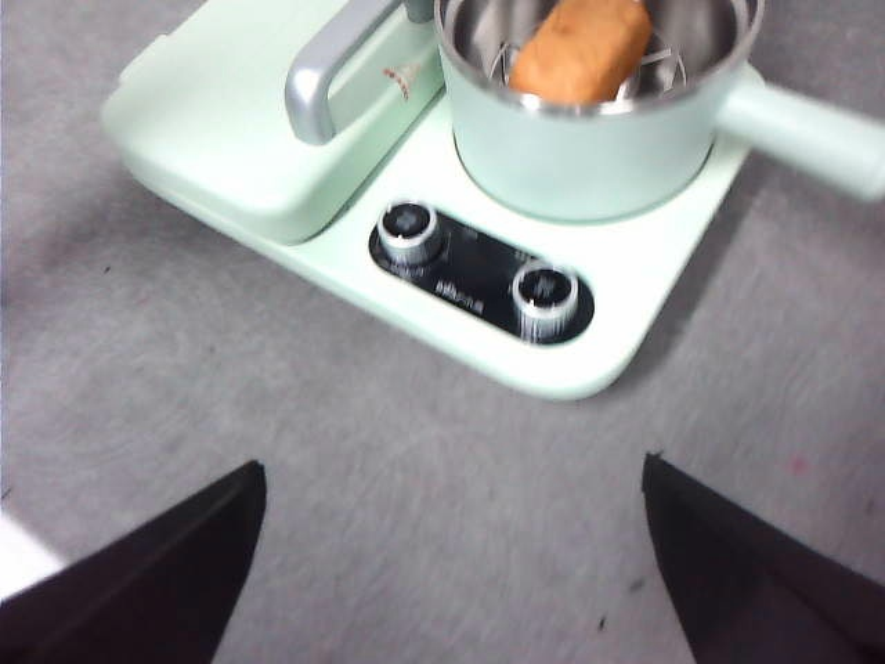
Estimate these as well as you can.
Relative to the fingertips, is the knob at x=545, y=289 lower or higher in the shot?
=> higher
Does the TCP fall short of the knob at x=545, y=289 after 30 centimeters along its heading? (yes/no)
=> no
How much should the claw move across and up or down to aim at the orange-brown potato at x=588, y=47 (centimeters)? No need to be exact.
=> right by 6 centimeters; up by 9 centimeters
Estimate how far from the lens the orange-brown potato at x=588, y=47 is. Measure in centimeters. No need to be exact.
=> 30 centimeters
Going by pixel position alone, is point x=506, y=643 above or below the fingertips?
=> below
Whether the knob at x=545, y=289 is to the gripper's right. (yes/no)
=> yes
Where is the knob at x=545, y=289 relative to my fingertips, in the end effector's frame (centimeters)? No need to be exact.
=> right by 5 centimeters; down by 2 centimeters; forward by 20 centimeters
